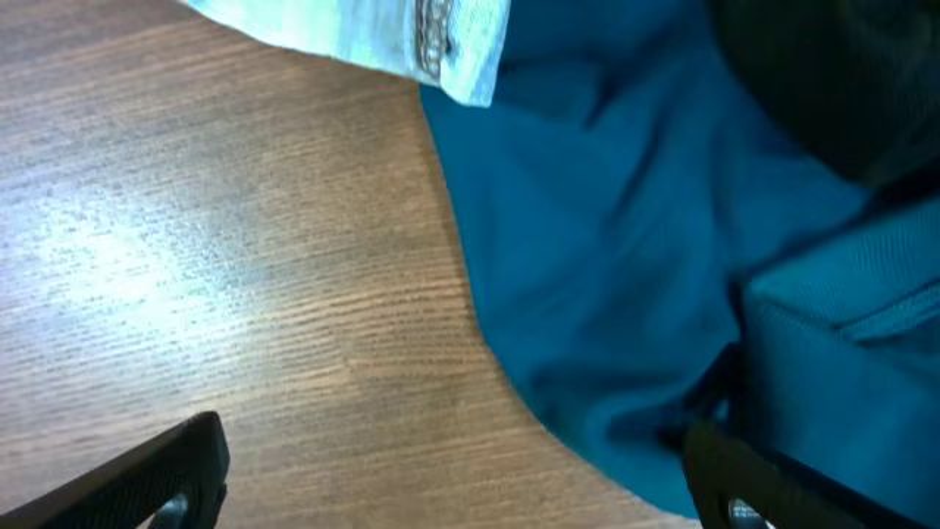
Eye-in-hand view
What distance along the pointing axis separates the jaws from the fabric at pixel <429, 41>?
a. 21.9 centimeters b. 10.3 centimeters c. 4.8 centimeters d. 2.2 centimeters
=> c. 4.8 centimeters
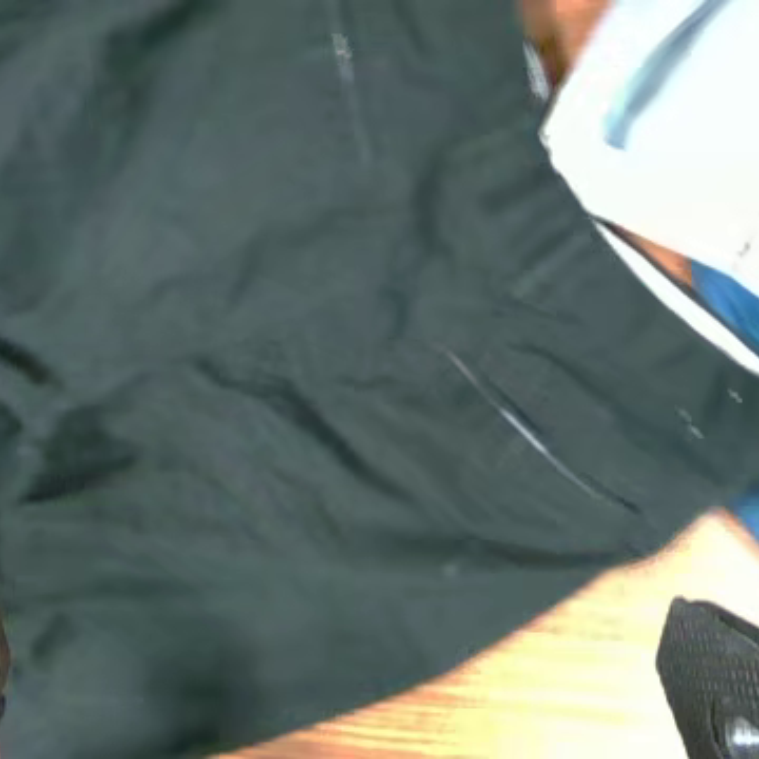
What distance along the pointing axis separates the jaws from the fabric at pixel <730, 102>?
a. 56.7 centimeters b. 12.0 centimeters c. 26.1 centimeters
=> c. 26.1 centimeters
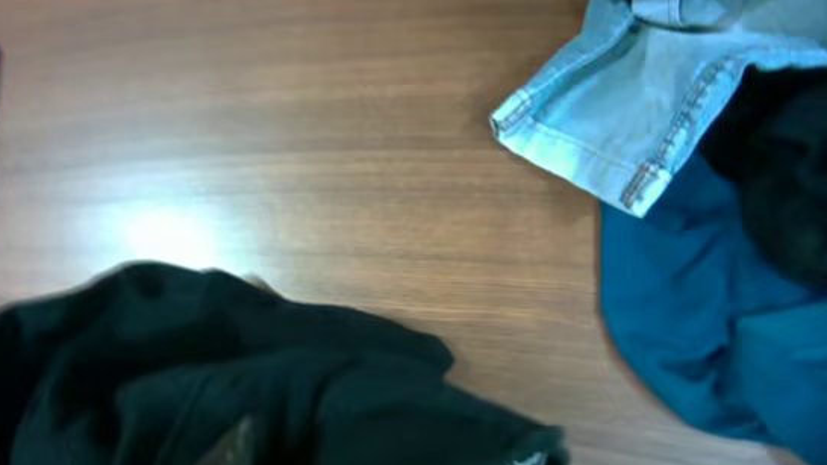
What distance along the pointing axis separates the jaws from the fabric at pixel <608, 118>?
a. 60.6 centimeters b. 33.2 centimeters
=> b. 33.2 centimeters
